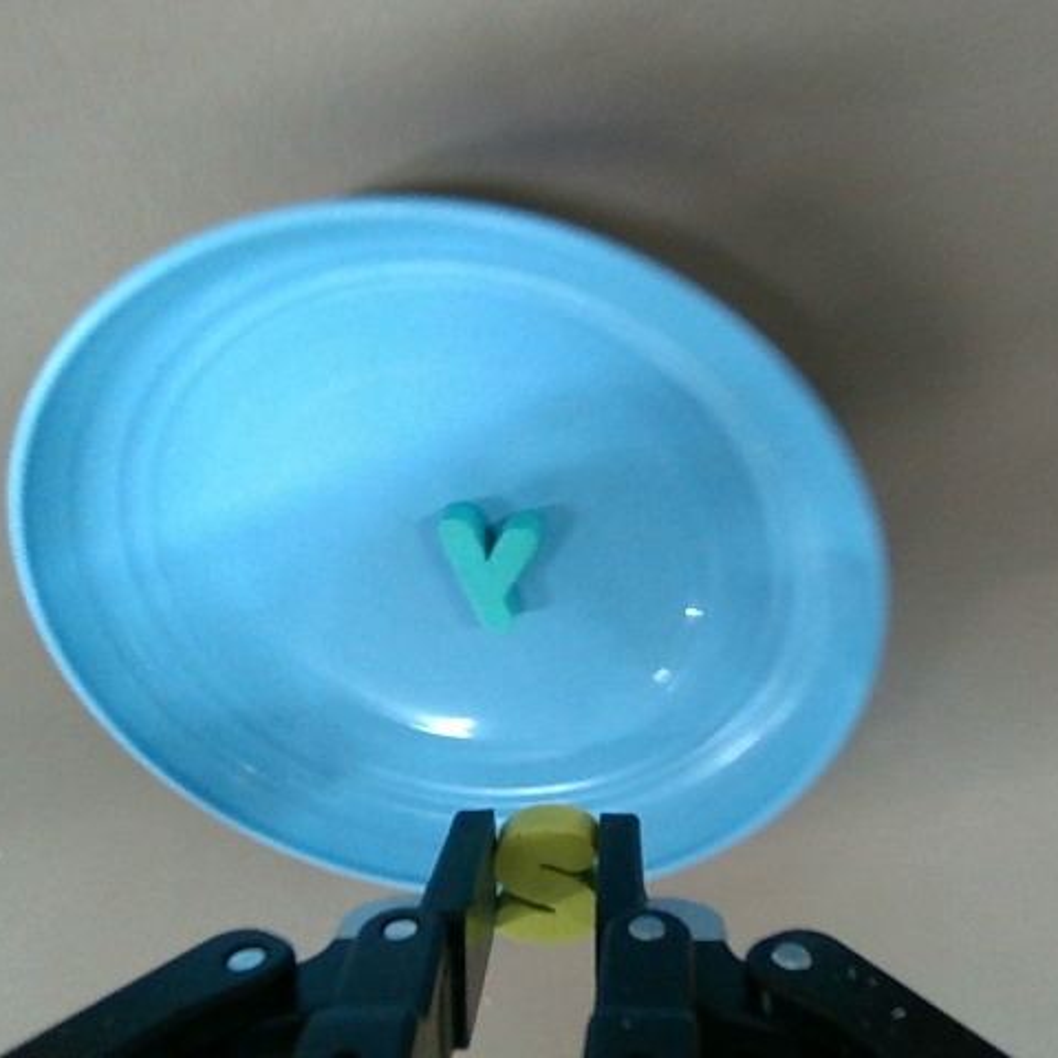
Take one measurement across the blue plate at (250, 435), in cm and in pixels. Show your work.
Real size ≈ 18.6 cm
Edge pixels: (16, 561), (873, 515)
Size in the image = √((873 − 16)² + (561 − 515)²) = 858 px
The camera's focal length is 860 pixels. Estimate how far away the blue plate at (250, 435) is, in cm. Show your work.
Distance = focal length × real size ÷ size in the image = 860 × 18.6 ÷ 858 = 18.6 cm
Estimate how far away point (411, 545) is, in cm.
20.9
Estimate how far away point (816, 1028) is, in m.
0.098
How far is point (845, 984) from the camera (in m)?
0.103
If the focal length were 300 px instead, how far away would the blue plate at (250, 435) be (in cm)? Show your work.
Distance = focal length × real size ÷ size in the image = 300 × 18.6 ÷ 858 = 6.5 cm
